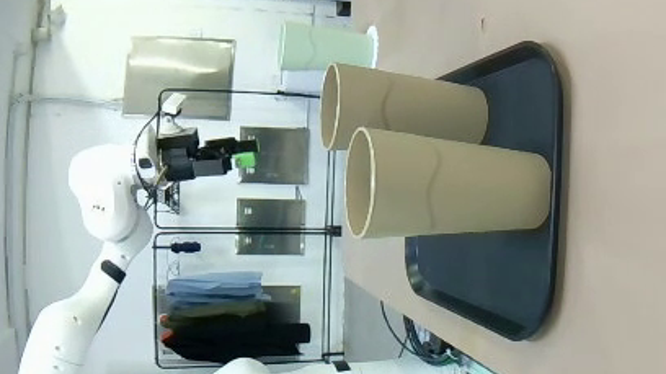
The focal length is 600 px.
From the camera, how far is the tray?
59.9cm, roughly.
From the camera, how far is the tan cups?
43.6cm, roughly.
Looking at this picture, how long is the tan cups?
17.1cm end to end.
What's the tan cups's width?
About 7.3cm across.
